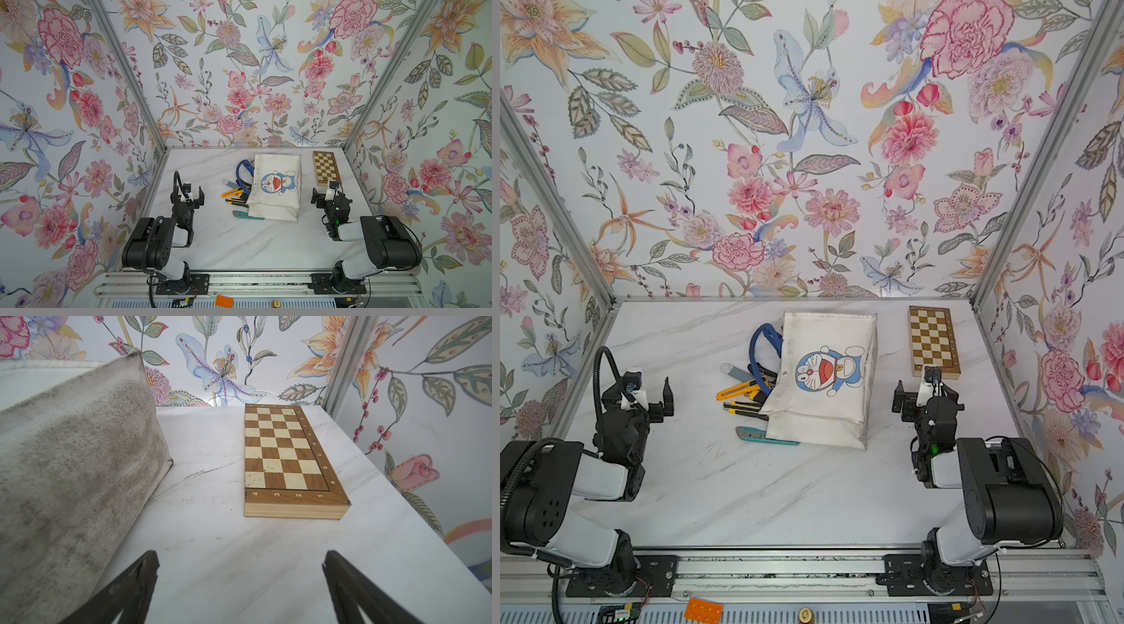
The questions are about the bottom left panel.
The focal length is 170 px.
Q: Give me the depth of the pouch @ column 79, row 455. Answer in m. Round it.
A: 0.13 meters.
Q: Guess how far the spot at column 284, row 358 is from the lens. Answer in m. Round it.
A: 0.42 meters.
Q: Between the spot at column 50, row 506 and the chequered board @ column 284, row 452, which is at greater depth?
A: The chequered board @ column 284, row 452.
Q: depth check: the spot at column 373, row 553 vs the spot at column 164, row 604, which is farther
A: The spot at column 373, row 553.
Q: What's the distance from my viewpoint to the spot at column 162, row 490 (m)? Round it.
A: 0.24 meters.
